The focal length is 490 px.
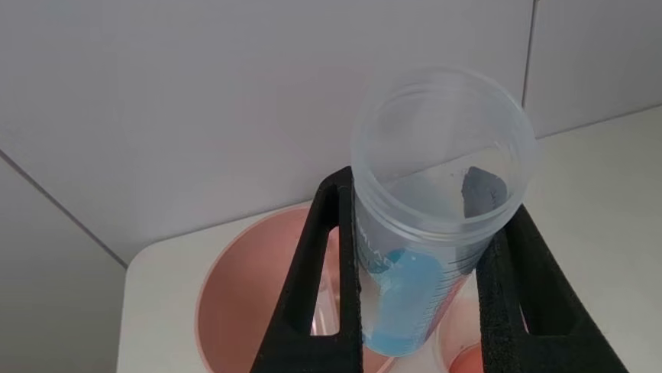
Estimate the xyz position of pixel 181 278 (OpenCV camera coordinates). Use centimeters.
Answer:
(-13.5, 8.4, 45.6)

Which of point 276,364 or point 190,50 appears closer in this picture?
point 276,364

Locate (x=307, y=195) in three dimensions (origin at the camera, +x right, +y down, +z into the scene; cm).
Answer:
(-2.1, 0.9, 47.1)

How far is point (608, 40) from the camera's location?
383 millimetres

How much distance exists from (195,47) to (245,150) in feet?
0.34

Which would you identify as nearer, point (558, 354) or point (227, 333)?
point (558, 354)

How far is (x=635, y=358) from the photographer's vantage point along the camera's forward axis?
1.075 ft

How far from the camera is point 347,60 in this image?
0.36 meters

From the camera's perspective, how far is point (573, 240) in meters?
0.39

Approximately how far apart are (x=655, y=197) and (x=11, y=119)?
496 millimetres

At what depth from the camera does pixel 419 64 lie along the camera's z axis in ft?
1.22

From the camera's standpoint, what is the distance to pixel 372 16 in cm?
33.6

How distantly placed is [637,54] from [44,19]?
0.44m

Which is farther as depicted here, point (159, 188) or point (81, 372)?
point (81, 372)

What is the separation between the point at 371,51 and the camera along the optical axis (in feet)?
1.17

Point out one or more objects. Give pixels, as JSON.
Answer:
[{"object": "tube", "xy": [405, 296]}]

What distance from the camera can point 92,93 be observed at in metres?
0.34

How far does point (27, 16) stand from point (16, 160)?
4.74 inches
